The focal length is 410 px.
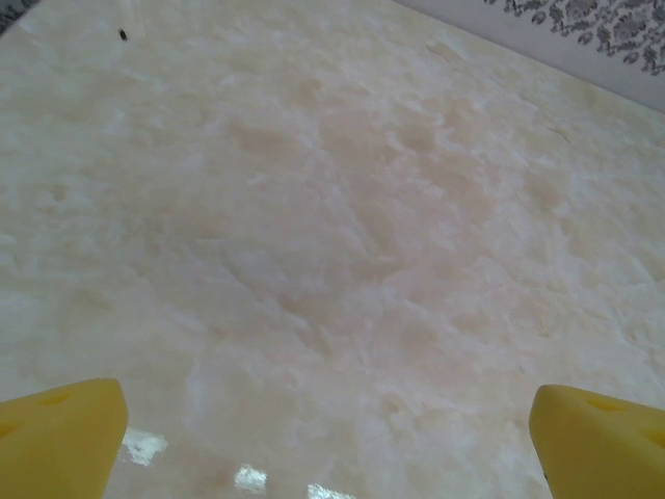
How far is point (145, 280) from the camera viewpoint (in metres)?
0.27

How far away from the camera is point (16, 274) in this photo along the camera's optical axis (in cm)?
24.8

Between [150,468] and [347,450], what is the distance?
0.371ft

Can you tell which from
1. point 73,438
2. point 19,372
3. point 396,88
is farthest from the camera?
point 396,88

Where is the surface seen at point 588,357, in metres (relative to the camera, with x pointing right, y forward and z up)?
(0.209, 0.321, -0.083)

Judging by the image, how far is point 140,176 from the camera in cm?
29.8

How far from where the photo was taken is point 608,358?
1.068 feet

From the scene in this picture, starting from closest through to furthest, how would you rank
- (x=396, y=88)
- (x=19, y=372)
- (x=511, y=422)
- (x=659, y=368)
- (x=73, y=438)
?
1. (x=73, y=438)
2. (x=19, y=372)
3. (x=511, y=422)
4. (x=659, y=368)
5. (x=396, y=88)

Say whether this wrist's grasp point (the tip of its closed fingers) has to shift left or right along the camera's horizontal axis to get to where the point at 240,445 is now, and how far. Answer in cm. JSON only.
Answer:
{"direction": "left", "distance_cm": 5.1}

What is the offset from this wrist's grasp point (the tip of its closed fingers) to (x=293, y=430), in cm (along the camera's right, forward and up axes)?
(-2.0, 15.4, -7.4)

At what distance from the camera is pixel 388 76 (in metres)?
0.41

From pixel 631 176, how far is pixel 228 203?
0.43 m

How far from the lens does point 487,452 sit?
0.27 metres

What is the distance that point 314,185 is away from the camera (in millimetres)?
331

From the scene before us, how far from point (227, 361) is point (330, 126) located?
0.22 meters

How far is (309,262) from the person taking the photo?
0.983 feet

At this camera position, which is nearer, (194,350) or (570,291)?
(194,350)

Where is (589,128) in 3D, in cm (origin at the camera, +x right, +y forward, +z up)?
(29.7, 45.6, 14.0)

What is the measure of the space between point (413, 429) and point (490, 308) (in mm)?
116

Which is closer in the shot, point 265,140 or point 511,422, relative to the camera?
point 511,422

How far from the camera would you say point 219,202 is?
30.4cm

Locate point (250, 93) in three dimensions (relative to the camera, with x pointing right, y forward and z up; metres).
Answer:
(-0.066, 0.358, 0.141)

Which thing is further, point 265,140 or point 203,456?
point 265,140

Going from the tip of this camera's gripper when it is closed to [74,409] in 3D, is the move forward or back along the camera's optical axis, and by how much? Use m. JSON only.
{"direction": "back", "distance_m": 0.017}

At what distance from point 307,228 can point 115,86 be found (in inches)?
7.64

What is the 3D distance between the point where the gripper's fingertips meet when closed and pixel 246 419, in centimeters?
17.1

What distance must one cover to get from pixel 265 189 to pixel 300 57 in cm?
16.1
